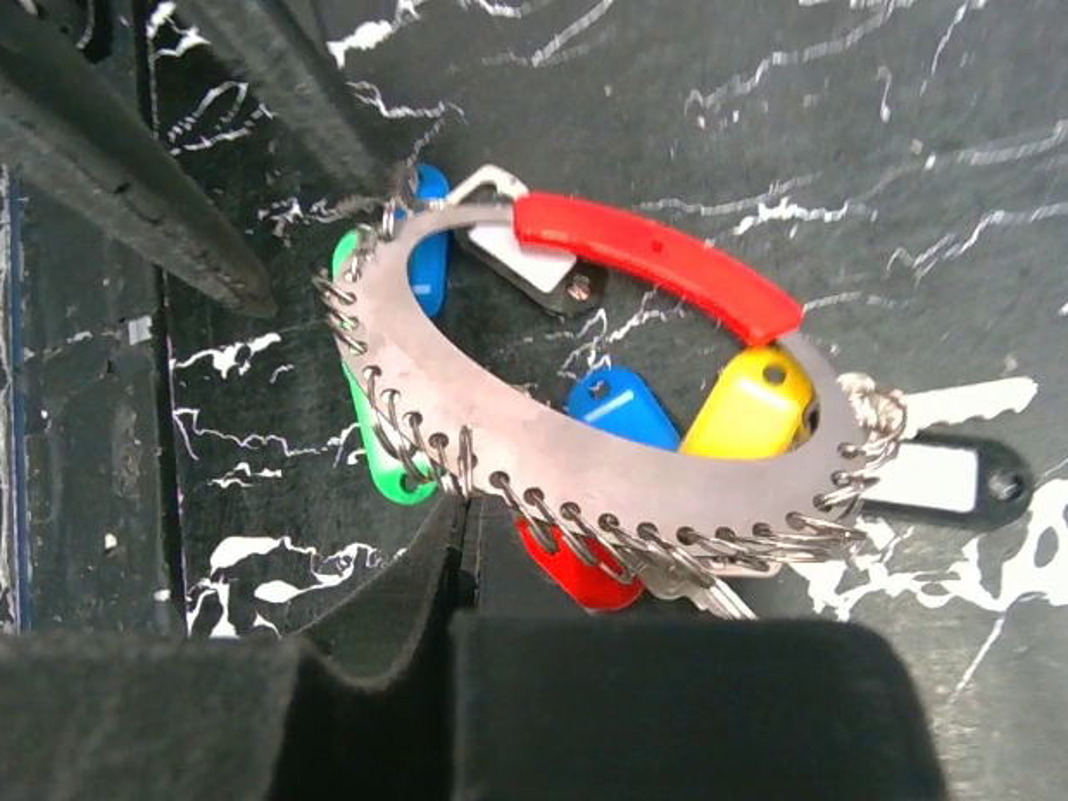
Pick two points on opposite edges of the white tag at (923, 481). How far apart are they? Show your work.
Actual size ≈ 1.5 cm
Opposite edges: (920, 506), (928, 444)
Size in the image = sqrt((928 - 920)^2 + (506 - 444)^2) = 63 px
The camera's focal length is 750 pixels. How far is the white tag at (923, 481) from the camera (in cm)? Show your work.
Depth = focal length * actual size / size in the image = 750 * 1.5 / 63 = 17.9 cm
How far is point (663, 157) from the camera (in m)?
0.21
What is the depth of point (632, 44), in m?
0.22
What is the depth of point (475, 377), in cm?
16.9
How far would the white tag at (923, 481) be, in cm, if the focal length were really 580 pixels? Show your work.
Depth = focal length * actual size / size in the image = 580 * 1.5 / 63 = 13.8 cm
